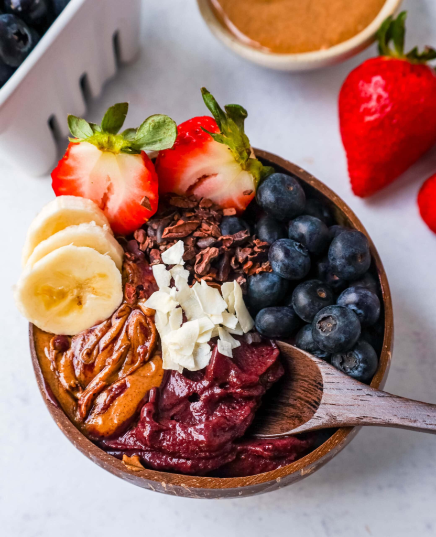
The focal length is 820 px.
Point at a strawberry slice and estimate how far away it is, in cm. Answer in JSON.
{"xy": [115, 165], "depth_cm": 28.4}
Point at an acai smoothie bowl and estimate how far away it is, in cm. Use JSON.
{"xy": [192, 300], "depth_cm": 28.4}
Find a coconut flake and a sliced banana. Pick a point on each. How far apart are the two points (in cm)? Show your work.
Coconut flake: pixel (241, 309), depth ≈ 28.3 cm
Sliced banana: pixel (69, 290), depth ≈ 28.9 cm
Gap across the image ≈ 6.1 cm
Depth gap = 28.9 − 28.3 = 0.6 cm
Total distance = √(gap across the image² + depth gap²) = √(6.1² + 0.6²) = 6.1 cm
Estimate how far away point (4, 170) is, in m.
0.36
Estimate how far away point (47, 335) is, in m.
0.29
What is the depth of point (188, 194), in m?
0.30
